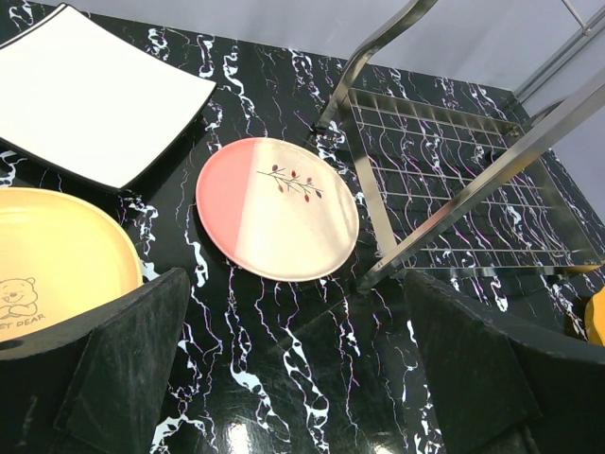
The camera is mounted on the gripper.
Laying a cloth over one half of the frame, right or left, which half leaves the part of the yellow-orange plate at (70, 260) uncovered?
right

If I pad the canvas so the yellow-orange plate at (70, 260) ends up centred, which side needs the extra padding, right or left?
left

